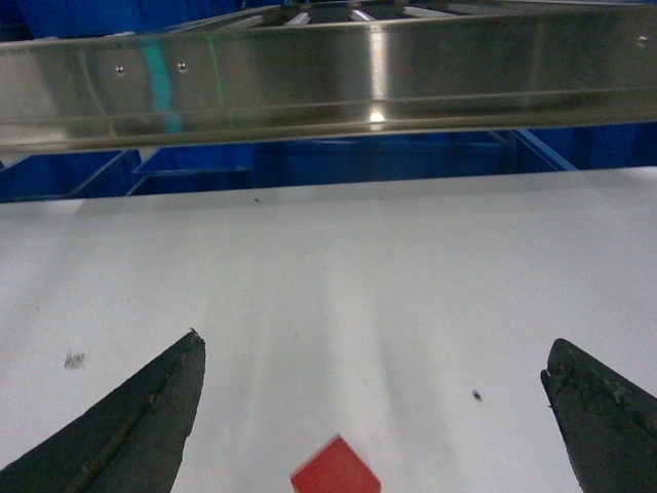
does the surface at <595, 241> sit closer to the lens than the surface at <614, 415> does

no

Who's farther from the camera here, the surface at <230, 309> or the magnetic block at <336, 468>?

surface at <230, 309>

Quick one: depth of the surface at <591, 65> in mm? Digits only.

371

Let me know whether the surface at <193, 236> is farther from the camera than 320 mm.

yes

Which is at less depth: the surface at <491, 267> or the surface at <243, 350>?

surface at <243, 350>

